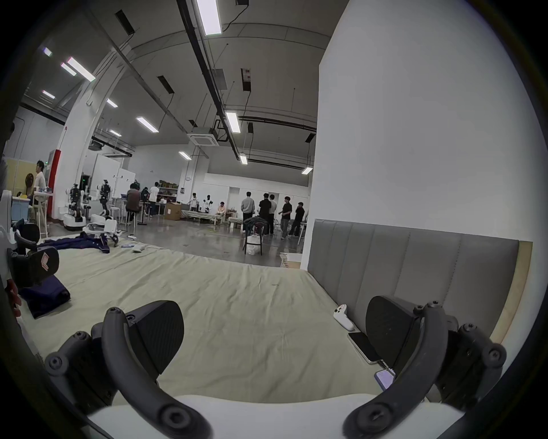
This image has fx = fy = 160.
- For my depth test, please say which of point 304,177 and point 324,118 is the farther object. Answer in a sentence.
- Measured from the camera, the farther of point 304,177 and point 324,118 is point 304,177.
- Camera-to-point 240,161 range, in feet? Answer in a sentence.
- The estimated depth of point 240,161 from the camera is 25.1 ft.
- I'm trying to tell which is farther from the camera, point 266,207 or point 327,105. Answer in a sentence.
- Between point 266,207 and point 327,105, the one lying at greater depth is point 266,207.
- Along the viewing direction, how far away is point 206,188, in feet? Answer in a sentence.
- From the lens, point 206,188 is about 24.5 ft away.
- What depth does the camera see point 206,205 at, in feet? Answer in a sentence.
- From where the picture was taken, point 206,205 is about 24.2 ft away.
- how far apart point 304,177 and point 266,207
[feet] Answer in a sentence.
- In the real scene, point 304,177 and point 266,207 are separated by 9.9 ft, point to point.
